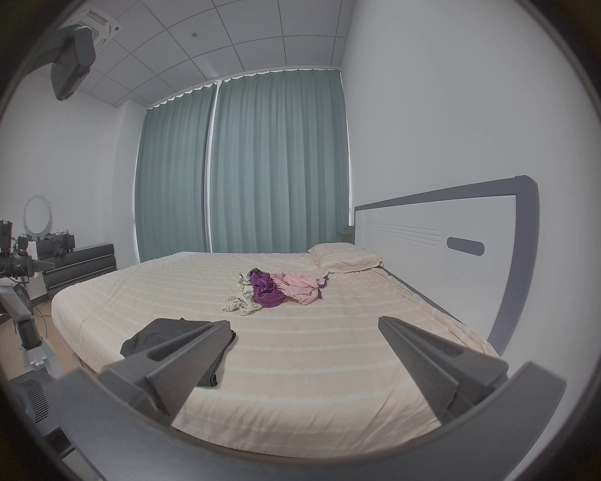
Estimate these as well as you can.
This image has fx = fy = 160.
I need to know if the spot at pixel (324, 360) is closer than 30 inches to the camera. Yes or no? yes
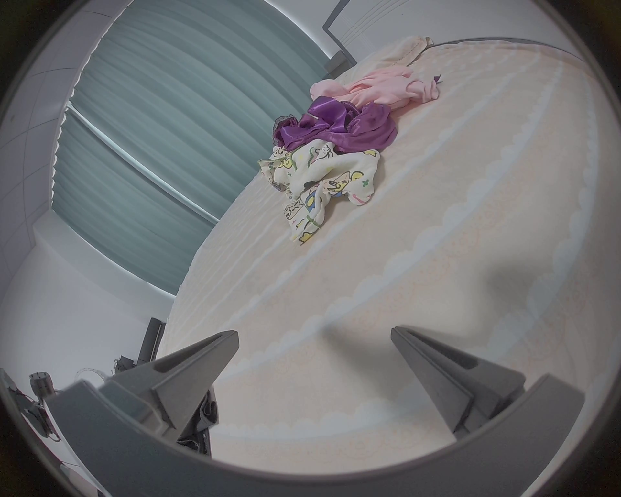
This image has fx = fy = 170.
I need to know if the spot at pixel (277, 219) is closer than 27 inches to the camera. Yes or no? yes
